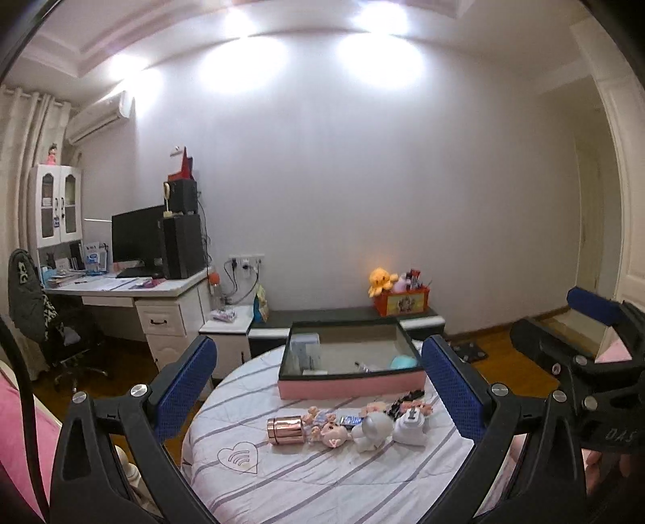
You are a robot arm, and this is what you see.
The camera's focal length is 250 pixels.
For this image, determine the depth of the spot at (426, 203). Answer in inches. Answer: about 60.7 in
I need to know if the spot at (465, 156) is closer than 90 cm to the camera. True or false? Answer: false
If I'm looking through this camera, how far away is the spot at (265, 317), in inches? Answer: about 58.0 in
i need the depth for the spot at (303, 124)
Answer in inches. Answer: about 56.2 in
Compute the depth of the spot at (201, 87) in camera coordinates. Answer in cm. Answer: about 133.1 cm
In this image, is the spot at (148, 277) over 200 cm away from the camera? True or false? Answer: false
